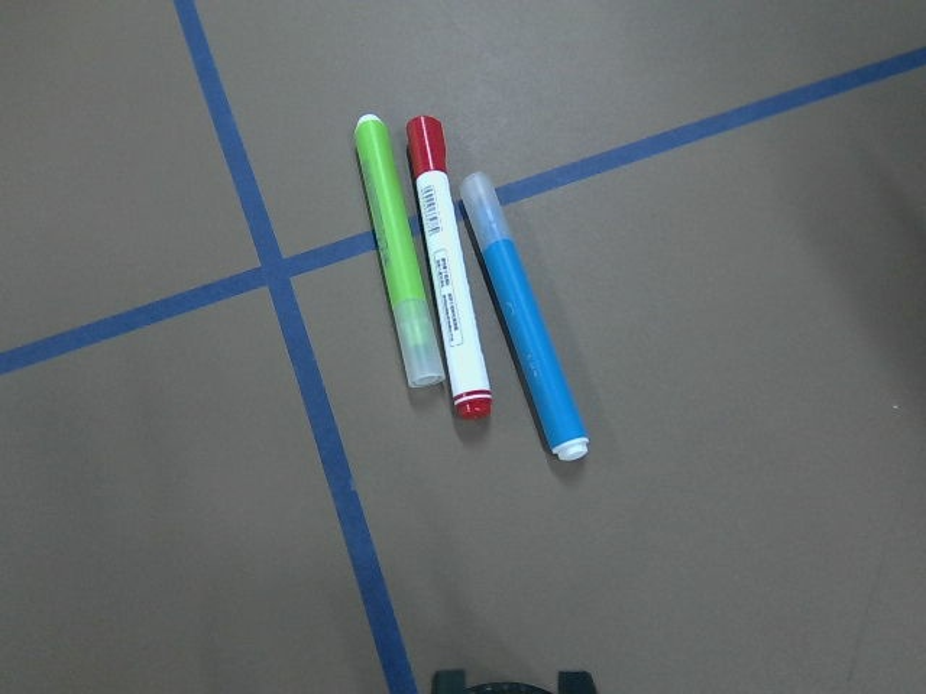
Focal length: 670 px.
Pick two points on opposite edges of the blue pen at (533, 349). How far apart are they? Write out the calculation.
Real span ~ 13.4 cm
Endpoints: (468, 177), (575, 458)
Span in the image = sqrt((575 - 468)**2 + (458 - 177)**2) = 301 px
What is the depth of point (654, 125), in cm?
32.6
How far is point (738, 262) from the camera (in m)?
0.30
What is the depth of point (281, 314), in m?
0.29
